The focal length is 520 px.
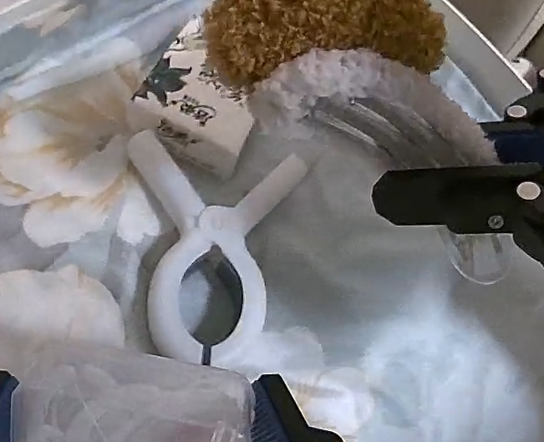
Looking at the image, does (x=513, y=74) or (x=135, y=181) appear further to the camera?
(x=513, y=74)

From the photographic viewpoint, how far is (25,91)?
0.580 feet

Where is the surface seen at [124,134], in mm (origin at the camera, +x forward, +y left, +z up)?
(188, 55, 34)

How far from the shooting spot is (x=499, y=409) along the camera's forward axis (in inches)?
8.06

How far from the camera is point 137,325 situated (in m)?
0.160

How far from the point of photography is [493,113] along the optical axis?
0.955 feet

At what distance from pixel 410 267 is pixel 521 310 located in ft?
0.247

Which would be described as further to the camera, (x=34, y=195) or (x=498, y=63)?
(x=498, y=63)

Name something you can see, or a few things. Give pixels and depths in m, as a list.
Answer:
- white plastic clip [210,278]: 0.179 m
- small printed box [194,119]: 0.191 m

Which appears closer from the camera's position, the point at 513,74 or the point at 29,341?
the point at 29,341

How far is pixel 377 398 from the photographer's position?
18.2cm

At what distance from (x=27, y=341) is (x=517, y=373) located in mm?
212

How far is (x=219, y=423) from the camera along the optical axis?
0.112m

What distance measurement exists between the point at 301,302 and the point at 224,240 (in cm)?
3.6

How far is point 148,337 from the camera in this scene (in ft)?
0.524

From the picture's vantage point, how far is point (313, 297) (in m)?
0.189

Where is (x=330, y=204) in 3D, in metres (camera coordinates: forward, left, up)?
(0.210, -0.024, 0.007)
